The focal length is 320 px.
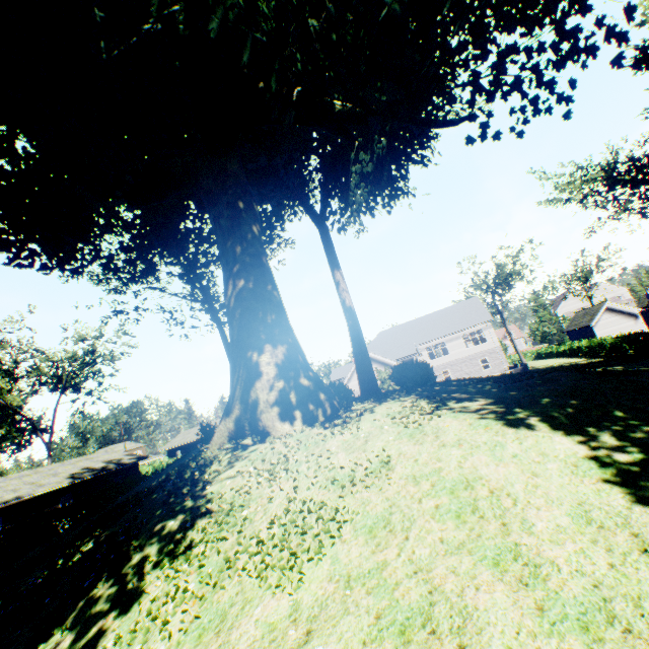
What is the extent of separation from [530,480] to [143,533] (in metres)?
7.71

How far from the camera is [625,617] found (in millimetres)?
2668

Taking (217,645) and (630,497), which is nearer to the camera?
(217,645)

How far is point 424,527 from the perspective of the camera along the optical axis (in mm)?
4371

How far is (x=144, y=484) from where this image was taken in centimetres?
1395

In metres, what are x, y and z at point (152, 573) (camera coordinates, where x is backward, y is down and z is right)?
(-5.65, 4.34, -2.99)

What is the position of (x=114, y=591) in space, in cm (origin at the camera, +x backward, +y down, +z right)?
(-570, 470, -370)

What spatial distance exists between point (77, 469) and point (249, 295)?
112ft

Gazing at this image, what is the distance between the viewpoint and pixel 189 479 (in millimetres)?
8711

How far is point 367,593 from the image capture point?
3.61m

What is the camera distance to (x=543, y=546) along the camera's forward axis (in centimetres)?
360

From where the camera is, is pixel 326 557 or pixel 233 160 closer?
pixel 326 557

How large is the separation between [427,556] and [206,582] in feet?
10.2

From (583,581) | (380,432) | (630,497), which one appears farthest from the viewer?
(380,432)

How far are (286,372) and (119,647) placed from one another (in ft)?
21.9

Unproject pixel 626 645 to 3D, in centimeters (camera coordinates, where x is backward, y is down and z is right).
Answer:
(-245, 242, 227)

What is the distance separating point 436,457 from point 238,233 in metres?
8.93

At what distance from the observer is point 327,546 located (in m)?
4.54

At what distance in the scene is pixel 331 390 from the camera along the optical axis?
10891 millimetres

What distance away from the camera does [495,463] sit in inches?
210

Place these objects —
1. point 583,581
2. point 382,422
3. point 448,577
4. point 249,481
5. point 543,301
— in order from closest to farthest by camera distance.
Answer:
point 583,581 → point 448,577 → point 249,481 → point 382,422 → point 543,301

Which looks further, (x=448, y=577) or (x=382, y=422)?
(x=382, y=422)

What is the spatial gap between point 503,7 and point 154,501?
15687mm
